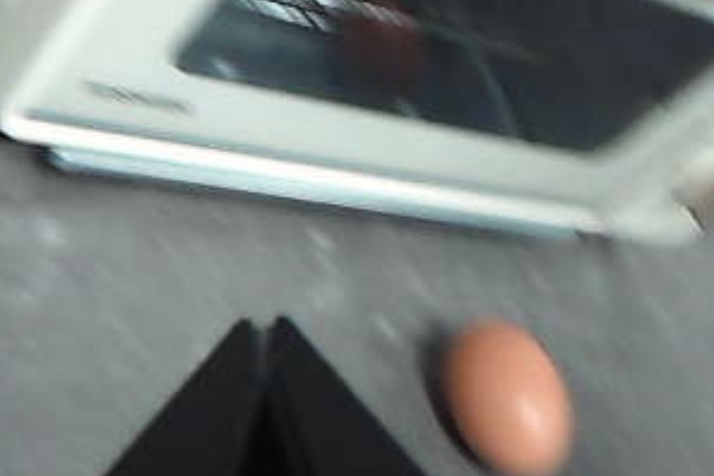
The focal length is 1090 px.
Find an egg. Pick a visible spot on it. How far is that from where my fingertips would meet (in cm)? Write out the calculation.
Where the fingertips would meet: pixel (274, 347), depth ≈ 12.3 cm
Egg: pixel (506, 395), depth ≈ 41.2 cm
Forward = object depth - fingertip depth = 41.2 - 12.3 = 28.9 cm
Right of the fingertips ≈ 8.9 cm
Down from the fingertips ≈ 8.7 cm
Straight-line distance = √(forward² + right² + down²) = √(28.9² + 8.9² + 8.7²) = 31.5 cm
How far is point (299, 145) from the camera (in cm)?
40.8
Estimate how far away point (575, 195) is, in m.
0.494
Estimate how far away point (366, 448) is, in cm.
8.9
